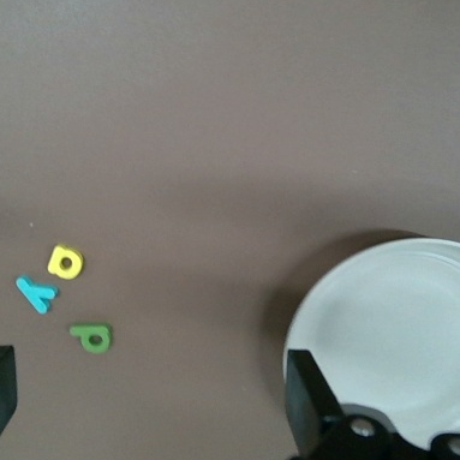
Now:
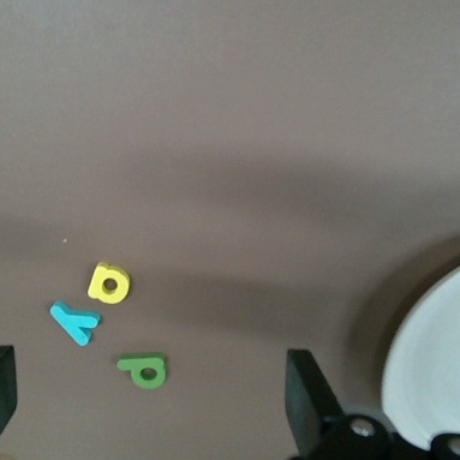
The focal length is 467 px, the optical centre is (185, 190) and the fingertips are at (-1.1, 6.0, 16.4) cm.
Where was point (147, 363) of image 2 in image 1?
[95, 331]
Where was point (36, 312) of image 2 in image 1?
[5, 284]
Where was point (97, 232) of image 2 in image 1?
[59, 219]
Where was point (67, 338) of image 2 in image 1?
[29, 306]
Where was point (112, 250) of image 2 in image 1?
[70, 235]
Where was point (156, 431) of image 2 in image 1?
[101, 391]
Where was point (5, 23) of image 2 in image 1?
out of view
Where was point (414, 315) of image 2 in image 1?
[307, 297]
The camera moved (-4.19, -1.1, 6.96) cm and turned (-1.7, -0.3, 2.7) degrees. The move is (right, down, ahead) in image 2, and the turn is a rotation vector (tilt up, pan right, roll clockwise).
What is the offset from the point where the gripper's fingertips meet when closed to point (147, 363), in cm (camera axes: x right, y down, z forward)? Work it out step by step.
Match in image 1: (95, 331)
Lens distortion: small
Without the rotation = (95, 331) rotated by (1.7, 0.3, -2.7) degrees = (105, 320)
Shift in y = 320 − 363 = -43 px
Pixels from centre = 320 − 190 = 130 px
Depth = (focal length × move down − pixels from centre × move ahead) ÷ shift = (467 × (-1.1) − 130 × 6.96) ÷ (-43) = (-513.7 − 904.8) ÷ (-43) = -1418.5 ÷ (-43) = 33.0 cm
Right of the camera = (x − centre x) × depth ÷ focal length = (147 − 185) × 33.0 ÷ 467 = -2.7 cm
Down from the camera = (y − centre y) × depth ÷ focal length = (363 − 190) × 33.0 ÷ 467 = 12.2 cm
Offset = (right, down, depth) − fingertips = (-2.7, 12.2, 33.0) − (-1.1, 6.0, 16.4) = (-1.6, 6.2, 16.6) cm
Between the fingers? no
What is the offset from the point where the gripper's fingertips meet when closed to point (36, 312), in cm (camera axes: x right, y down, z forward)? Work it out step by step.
Match in image 1: (5, 284)
Lens distortion: small
Without the rotation = (5, 284) rotated by (1.7, 0.3, -2.7) degrees = (13, 278)
Shift in y = 278 − 312 = -34 px
Pixels from centre = 278 − 190 = 88 px
Depth = (focal length × move down − pixels from centre × move ahead) ÷ shift = (467 × (-1.1) − 88 × 6.96) ÷ (-34) = (-513.7 − 612.48) ÷ (-34) = -1126.18 ÷ (-34) = 33.1 cm
Right of the camera ≈ -10.7 cm
Down from the camera ≈ 8.8 cm
Offset = (right, down, depth) − fingertips = (-10.7, 8.8, 33.1) − (-1.1, 6.0, 16.4) = (-9.6, 2.8, 16.7) cm
Between the fingers? no
